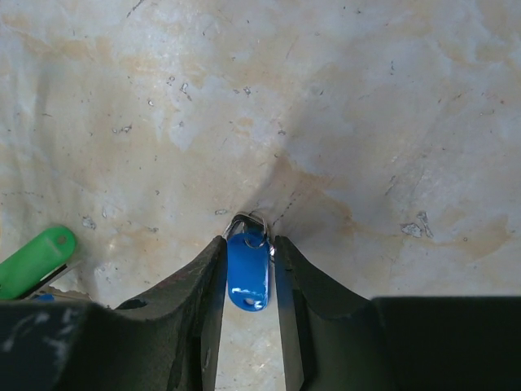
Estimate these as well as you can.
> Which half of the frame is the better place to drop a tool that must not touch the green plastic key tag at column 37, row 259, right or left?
right
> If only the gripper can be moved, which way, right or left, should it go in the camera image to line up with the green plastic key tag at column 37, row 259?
left
